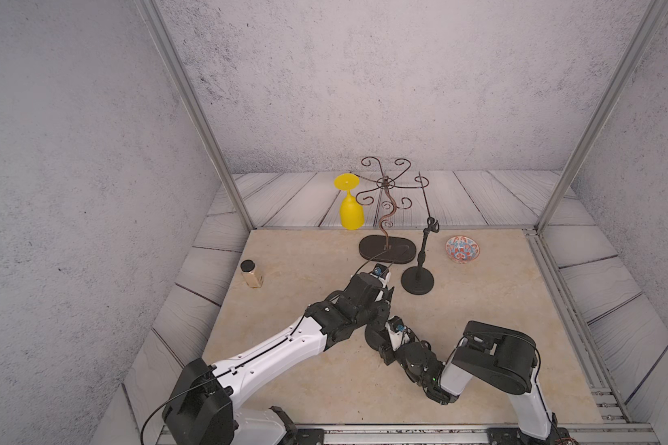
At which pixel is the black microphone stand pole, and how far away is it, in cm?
(432, 225), 91.1 cm
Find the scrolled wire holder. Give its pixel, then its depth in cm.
(364, 197), 86.1 cm
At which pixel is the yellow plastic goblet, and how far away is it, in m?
(352, 214), 0.981 m
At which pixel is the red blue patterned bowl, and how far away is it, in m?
(462, 249), 1.140 m
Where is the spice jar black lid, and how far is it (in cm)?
(247, 265), 99.7 cm
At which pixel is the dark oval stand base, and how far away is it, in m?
(368, 240), 1.187 m
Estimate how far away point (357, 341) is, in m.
0.94
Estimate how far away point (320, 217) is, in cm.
124.0
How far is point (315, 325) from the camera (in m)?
0.55
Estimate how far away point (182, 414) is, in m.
0.44
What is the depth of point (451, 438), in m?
0.76
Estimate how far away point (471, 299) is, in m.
1.03
